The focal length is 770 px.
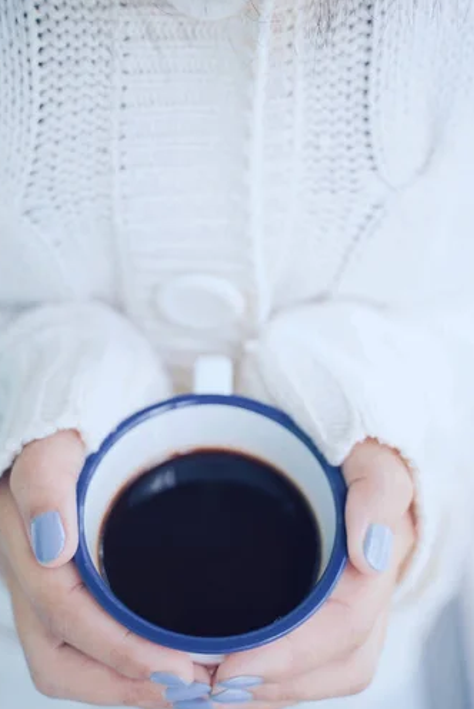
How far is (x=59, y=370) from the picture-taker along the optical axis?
489 millimetres

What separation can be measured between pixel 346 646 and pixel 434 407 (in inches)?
8.4

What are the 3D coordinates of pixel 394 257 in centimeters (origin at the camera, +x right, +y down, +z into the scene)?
(11, -7, 53)

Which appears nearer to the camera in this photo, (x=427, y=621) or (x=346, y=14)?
(x=346, y=14)

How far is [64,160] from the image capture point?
0.44 metres

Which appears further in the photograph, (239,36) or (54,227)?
(54,227)

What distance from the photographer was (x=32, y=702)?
0.62 m

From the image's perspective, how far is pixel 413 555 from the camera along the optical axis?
0.47 m

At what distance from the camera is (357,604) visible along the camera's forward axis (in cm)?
39

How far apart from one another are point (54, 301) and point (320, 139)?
0.22 m

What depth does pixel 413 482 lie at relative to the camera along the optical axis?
1.43 feet

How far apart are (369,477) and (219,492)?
0.26 feet

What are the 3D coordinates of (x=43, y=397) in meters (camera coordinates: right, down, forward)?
(-0.12, 0.03, 0.46)

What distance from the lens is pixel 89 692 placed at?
41cm

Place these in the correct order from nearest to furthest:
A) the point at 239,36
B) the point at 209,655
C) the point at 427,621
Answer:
1. the point at 209,655
2. the point at 239,36
3. the point at 427,621

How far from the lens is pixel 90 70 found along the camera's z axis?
1.34 feet

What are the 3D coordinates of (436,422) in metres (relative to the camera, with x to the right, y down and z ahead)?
(0.14, 0.05, 0.57)

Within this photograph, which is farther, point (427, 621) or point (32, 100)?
point (427, 621)

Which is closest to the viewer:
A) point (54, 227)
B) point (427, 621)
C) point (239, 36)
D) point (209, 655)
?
point (209, 655)

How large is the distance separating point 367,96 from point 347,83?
1 centimetres

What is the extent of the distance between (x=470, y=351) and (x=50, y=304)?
12.5 inches

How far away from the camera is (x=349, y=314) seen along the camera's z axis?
542 millimetres

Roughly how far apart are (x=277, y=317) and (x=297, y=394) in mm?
75
